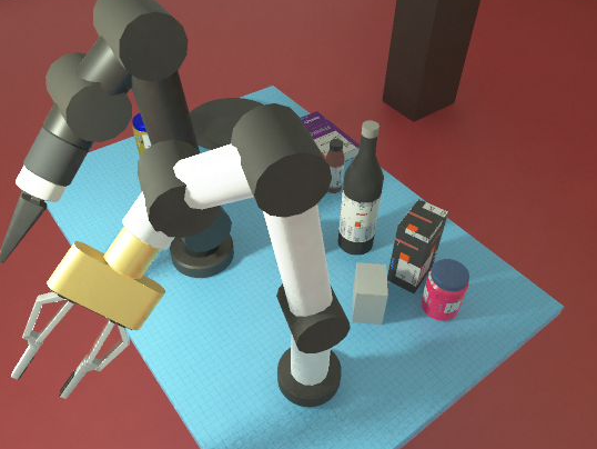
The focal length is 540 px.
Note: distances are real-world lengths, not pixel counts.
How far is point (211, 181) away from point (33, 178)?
1.247 ft

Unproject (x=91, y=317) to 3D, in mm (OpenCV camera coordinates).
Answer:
(-713, 320, 1885)

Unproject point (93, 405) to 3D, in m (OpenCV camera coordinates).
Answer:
(-0.622, 0.549, 1.657)

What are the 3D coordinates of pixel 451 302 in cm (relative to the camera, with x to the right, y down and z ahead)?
(27.9, 14.3, 97.4)

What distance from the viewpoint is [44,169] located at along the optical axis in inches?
32.37

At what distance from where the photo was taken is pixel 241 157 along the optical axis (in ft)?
1.850

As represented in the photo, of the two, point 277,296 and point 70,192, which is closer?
point 277,296

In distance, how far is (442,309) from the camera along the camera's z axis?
991 millimetres

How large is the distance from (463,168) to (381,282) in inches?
66.43

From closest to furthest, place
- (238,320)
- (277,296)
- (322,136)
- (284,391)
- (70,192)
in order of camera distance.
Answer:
(277,296) < (284,391) < (238,320) < (70,192) < (322,136)

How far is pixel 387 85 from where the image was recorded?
2792mm

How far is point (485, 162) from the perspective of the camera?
8.297 ft

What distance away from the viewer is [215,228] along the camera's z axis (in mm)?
1023

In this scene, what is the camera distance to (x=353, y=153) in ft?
4.480

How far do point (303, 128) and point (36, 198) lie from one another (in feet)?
1.575

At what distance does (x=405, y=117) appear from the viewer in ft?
9.137

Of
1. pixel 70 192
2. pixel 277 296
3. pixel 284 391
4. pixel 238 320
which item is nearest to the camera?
pixel 277 296

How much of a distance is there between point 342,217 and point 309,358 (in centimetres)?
35.3

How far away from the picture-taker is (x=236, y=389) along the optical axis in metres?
0.918

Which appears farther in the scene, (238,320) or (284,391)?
(238,320)

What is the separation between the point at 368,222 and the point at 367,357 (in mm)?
267

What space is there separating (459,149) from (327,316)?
81.16 inches
